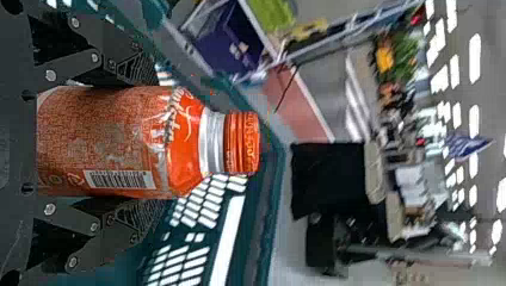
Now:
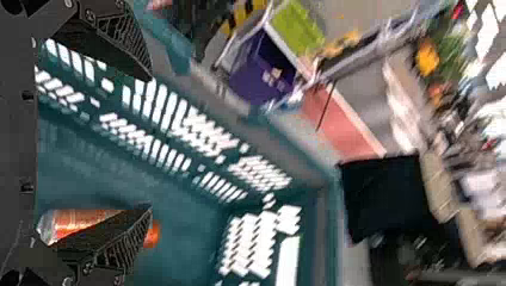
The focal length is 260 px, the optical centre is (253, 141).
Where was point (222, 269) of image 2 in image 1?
[172, 221]
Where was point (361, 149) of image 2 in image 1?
[314, 133]
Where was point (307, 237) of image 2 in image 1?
[252, 196]
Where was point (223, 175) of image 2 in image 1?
hidden
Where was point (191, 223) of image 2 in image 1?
hidden
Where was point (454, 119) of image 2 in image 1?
[397, 117]
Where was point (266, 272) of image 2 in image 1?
[213, 224]
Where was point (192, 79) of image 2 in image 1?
[163, 32]
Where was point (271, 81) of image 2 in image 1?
[237, 54]
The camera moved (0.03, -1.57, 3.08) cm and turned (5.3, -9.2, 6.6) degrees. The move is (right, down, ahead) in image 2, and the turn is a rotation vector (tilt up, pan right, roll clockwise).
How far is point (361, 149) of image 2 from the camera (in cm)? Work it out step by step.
Match in image 1: (314, 133)
Lens distortion: small
Without the rotation = (314, 133) rotated by (-5.3, 9.2, -6.6) degrees = (360, 147)
Shift in y = 147 - 149 = -2 px, too small to triangulate
Depth by eye ≈ 334.1 cm
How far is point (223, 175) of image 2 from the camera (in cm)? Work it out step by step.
Match in image 1: hidden, so can't triangulate
Depth by eye ≈ 41.4 cm
